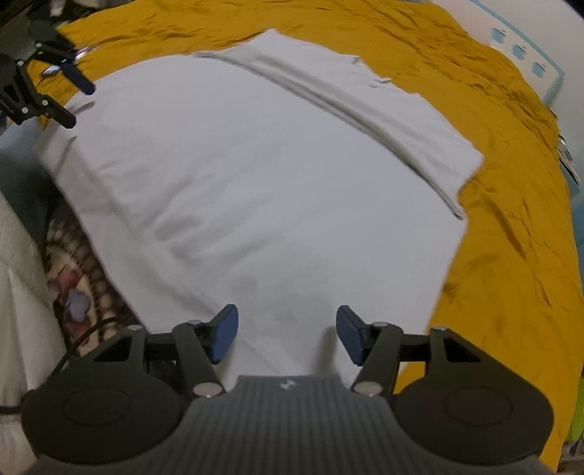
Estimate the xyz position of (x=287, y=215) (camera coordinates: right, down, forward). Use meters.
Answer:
(-0.002, -0.025, 0.213)

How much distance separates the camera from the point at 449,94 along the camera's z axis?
1.760 ft

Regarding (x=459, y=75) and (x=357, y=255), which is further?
(x=459, y=75)

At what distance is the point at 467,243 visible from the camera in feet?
0.841

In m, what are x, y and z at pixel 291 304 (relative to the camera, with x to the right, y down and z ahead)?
(0.000, 0.034, 0.159)

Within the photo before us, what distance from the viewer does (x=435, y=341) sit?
0.077 meters

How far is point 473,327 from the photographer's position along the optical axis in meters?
0.217

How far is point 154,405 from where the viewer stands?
0.047m

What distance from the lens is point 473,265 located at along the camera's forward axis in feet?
0.815

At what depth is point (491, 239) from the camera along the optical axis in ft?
0.903

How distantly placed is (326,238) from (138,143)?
0.191 metres

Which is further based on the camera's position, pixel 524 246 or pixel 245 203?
pixel 524 246

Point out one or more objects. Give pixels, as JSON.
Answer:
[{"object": "patterned fabric", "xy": [73, 270]}]

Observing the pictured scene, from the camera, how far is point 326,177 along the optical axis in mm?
253

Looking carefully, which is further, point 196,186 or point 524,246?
point 524,246

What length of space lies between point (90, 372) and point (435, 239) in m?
0.279

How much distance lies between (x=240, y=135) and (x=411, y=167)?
0.216m

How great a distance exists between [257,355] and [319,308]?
1.82 inches
